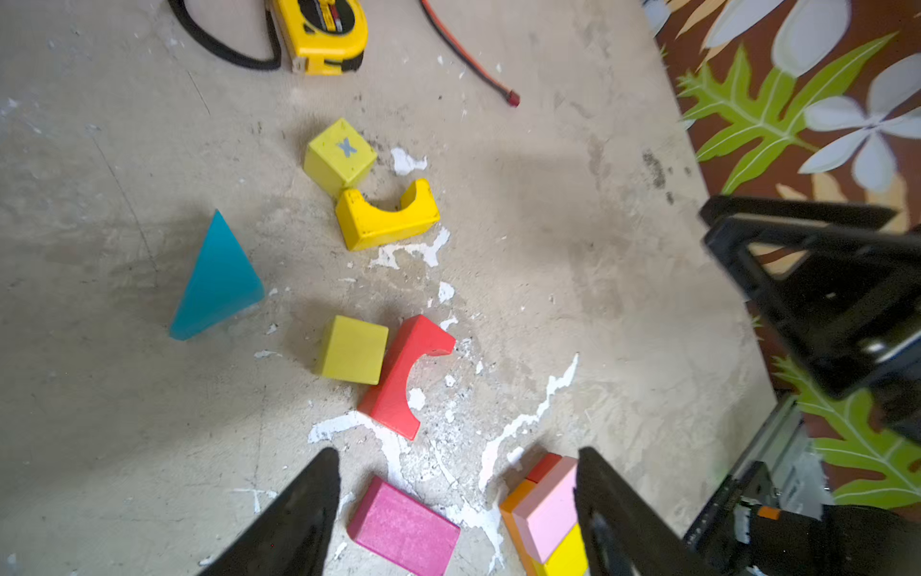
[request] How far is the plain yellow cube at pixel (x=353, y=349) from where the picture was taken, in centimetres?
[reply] 17.1cm
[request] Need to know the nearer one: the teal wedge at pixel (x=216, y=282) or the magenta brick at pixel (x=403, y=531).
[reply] the teal wedge
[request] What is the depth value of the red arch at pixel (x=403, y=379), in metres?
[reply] 0.182m
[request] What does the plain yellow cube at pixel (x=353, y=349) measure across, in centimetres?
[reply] 3.1cm
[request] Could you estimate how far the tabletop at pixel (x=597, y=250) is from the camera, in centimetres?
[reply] 35.0cm
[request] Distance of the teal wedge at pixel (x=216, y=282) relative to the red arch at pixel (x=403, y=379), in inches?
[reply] 4.0in
